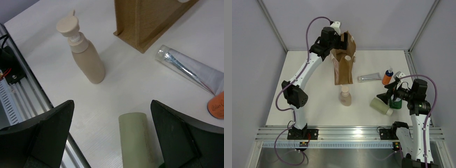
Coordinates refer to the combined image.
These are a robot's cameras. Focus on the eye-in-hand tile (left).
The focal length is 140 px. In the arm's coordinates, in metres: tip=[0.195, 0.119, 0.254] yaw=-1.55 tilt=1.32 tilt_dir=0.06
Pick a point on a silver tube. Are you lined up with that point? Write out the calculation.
Silver tube: at (192, 68)
Spot straight below the gripper: (125, 128)
Error right in the image ≈ 0.191 m
Error up in the image ≈ 0.159 m
Image right, in the arm's axes = (cos(yaw), sin(yaw)) = (cos(-1.55), sin(-1.55)) = (0.021, -1.000)
Image up, in the arm's axes = (-sin(yaw), cos(yaw)) = (1.000, 0.021)
Move = error right × image right + error up × image up = 0.191 × (0.021, -1.000) + 0.159 × (1.000, 0.021) = (0.163, -0.188) m
Goal = tip + move = (0.195, 0.119) + (0.163, -0.188) = (0.358, -0.069) m
Length of the move = √(0.163² + (-0.188)²) = 0.249 m
Lined up (within 0.02 m)? 0.249 ≥ 0.02, so no
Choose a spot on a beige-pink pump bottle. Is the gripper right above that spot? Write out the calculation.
Beige-pink pump bottle: at (85, 57)
Spot straight below the gripper: (125, 128)
Error right in the image ≈ -0.086 m
Error up in the image ≈ 0.159 m
Image right, in the arm's axes = (cos(yaw), sin(yaw)) = (cos(-1.55), sin(-1.55)) = (0.021, -1.000)
Image up, in the arm's axes = (-sin(yaw), cos(yaw)) = (1.000, 0.021)
Move = error right × image right + error up × image up = -0.086 × (0.021, -1.000) + 0.159 × (1.000, 0.021) = (0.157, 0.089) m
Goal = tip + move = (0.195, 0.119) + (0.157, 0.089) = (0.352, 0.208) m
Length of the move = √(0.157² + 0.089²) = 0.180 m
Lined up (within 0.02 m)? 0.180 ≥ 0.02, so no
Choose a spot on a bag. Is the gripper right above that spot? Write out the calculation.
Bag: at (147, 24)
Spot straight below the gripper: (125, 128)
Error right in the image ≈ 0.077 m
Error up in the image ≈ 0.282 m
Image right, in the arm's axes = (cos(yaw), sin(yaw)) = (cos(-1.55), sin(-1.55)) = (0.021, -1.000)
Image up, in the arm's axes = (-sin(yaw), cos(yaw)) = (1.000, 0.021)
Move = error right × image right + error up × image up = 0.077 × (0.021, -1.000) + 0.282 × (1.000, 0.021) = (0.284, -0.071) m
Goal = tip + move = (0.195, 0.119) + (0.284, -0.071) = (0.479, 0.048) m
Length of the move = √(0.284² + (-0.071)²) = 0.293 m
Lined up (within 0.02 m)? 0.293 ≥ 0.02, so no
